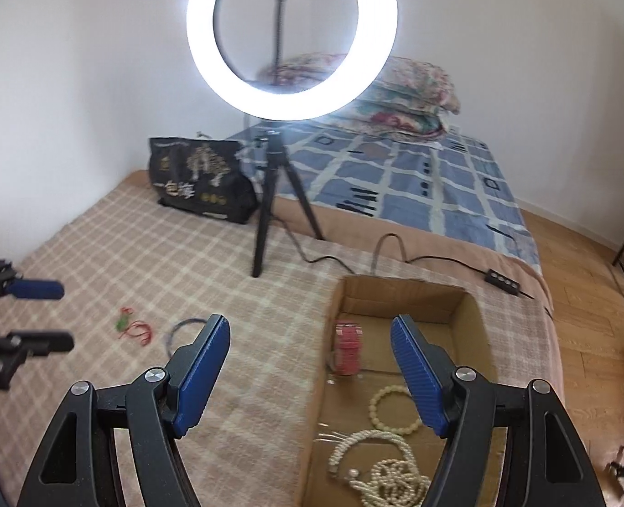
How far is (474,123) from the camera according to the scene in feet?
3.83

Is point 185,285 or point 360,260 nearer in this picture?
point 185,285

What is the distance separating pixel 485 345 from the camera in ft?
0.80

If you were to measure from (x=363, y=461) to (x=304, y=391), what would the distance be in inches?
3.82

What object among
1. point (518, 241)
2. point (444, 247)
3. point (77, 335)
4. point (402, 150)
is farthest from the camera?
point (402, 150)

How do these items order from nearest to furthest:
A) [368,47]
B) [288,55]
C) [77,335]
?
1. [368,47]
2. [77,335]
3. [288,55]

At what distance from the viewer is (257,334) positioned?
32.1cm

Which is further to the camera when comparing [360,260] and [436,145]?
[436,145]

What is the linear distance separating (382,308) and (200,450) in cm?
26.3

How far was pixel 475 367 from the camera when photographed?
9.70 inches

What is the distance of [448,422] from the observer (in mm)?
59

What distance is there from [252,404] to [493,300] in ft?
1.19

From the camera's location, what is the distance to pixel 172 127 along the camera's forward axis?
697mm

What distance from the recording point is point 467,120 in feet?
3.85

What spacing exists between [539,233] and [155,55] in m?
1.77

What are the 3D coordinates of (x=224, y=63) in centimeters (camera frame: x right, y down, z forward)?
(-11.1, -23.9, 28.4)

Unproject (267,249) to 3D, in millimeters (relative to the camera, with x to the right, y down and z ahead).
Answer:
(-71, -7, 440)

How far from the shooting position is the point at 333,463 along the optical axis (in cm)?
19.8

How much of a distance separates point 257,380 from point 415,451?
0.592 ft

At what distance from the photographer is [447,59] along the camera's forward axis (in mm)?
1027

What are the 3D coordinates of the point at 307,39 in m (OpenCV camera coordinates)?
(-0.022, -1.157, 1.198)

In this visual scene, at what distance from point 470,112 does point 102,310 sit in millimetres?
1607

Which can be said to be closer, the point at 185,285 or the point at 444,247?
the point at 185,285
